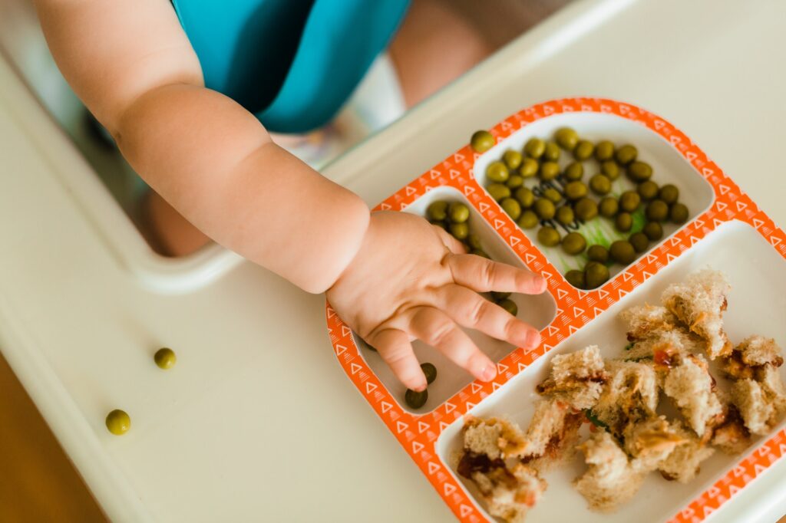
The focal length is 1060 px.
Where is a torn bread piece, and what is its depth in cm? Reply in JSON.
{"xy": [701, 307], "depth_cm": 43.9}
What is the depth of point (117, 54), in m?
0.434
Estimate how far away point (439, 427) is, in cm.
43.1
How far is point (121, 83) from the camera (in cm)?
43.7
